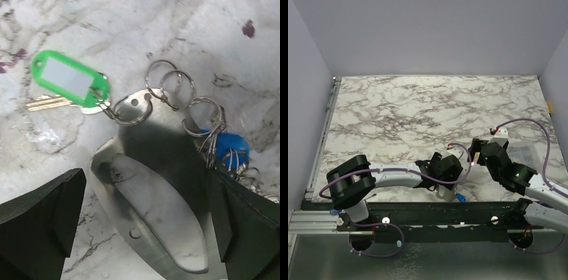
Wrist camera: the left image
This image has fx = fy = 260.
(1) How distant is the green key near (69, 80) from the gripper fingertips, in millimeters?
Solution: 74
